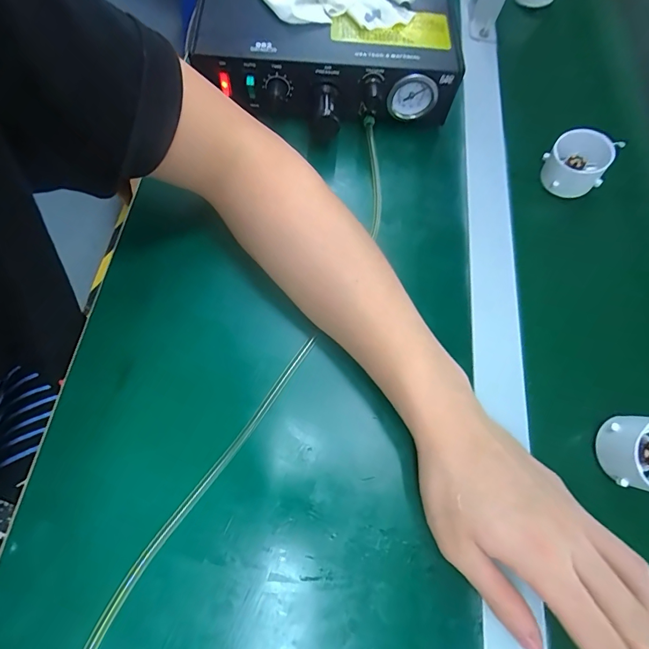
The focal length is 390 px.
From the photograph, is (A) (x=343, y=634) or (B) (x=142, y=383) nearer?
(A) (x=343, y=634)

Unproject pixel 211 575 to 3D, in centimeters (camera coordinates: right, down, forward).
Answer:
(-7.1, 15.6, 24.3)

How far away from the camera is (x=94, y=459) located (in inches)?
10.61

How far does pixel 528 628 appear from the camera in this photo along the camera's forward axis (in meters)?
0.22

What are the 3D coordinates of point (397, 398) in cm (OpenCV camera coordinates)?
(4.8, 4.8, 25.5)

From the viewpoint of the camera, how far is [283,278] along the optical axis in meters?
0.29

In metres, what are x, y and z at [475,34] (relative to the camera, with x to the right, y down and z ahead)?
(0.176, -0.339, 0.455)

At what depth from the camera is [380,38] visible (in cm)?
34.7

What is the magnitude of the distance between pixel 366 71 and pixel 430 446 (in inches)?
12.49

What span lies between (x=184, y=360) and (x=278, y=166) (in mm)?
162

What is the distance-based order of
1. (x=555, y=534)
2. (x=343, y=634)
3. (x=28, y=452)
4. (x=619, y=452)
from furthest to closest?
(x=28, y=452) → (x=619, y=452) → (x=343, y=634) → (x=555, y=534)

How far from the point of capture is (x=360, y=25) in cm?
35.5

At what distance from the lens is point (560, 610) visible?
199 mm

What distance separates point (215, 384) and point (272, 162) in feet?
0.56

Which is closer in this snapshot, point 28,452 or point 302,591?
point 302,591

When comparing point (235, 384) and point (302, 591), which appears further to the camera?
point (235, 384)

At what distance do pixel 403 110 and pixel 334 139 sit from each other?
0.242ft

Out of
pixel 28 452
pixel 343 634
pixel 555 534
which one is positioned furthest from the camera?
pixel 28 452

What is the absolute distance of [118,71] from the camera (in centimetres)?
21.5

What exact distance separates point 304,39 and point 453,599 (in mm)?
453

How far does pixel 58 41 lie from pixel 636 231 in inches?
50.50

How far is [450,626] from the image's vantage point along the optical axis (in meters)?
0.23

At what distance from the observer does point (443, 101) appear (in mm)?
370
